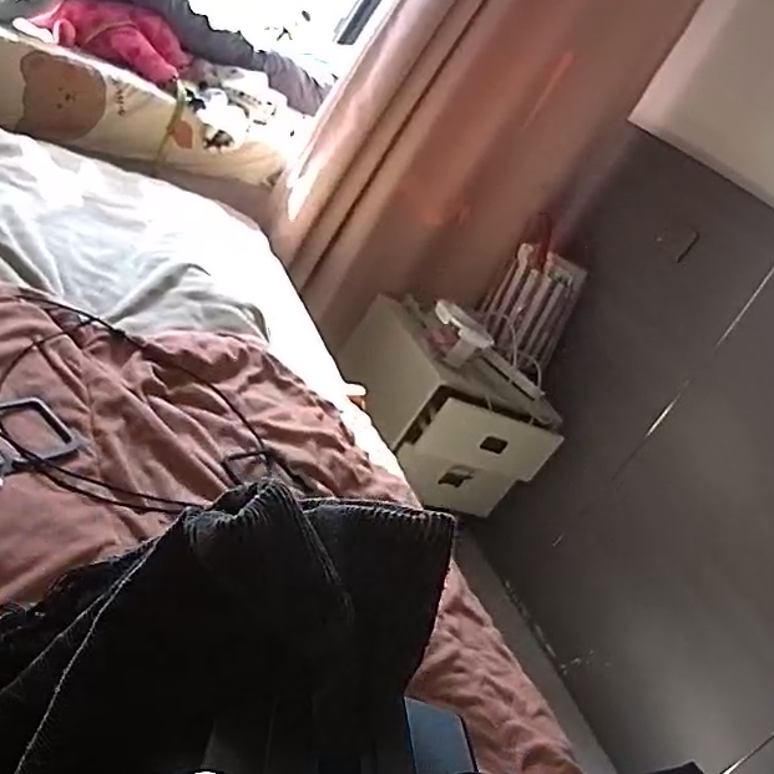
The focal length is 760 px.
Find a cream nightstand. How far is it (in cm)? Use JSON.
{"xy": [465, 435], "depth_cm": 164.9}
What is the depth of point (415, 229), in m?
1.72
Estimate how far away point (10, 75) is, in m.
1.31
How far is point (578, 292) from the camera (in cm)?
179.5
